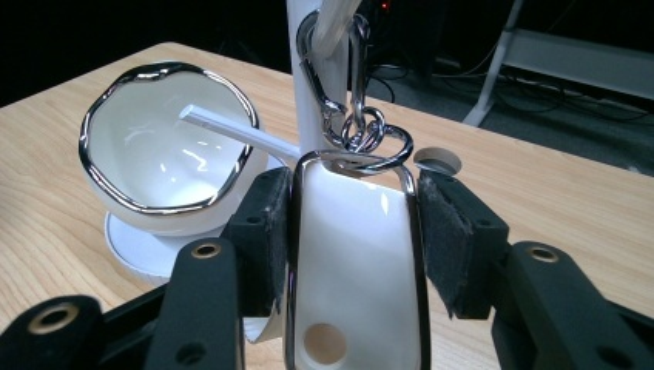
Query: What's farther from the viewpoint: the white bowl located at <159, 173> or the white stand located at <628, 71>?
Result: It would be the white stand.
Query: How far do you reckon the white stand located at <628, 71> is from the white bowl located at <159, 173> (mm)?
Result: Estimated: 1590 millimeters.
